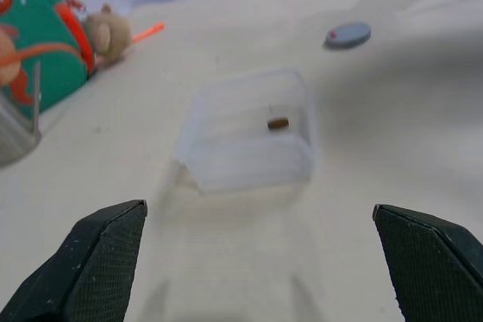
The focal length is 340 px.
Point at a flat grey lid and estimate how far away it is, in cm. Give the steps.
Position in the image: (348, 35)
Endpoints: (323, 42), (370, 30)
Size in pixels = √((370 - 323)² + (42 - 30)²) = 49 px
Actual size ≈ 5.6 cm
Depth = focal length × actual size / size in pixels = 340 × 5.6 / 49 = 38.9 cm
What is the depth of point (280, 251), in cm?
22.3
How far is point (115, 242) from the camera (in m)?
0.078
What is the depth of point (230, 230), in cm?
25.0
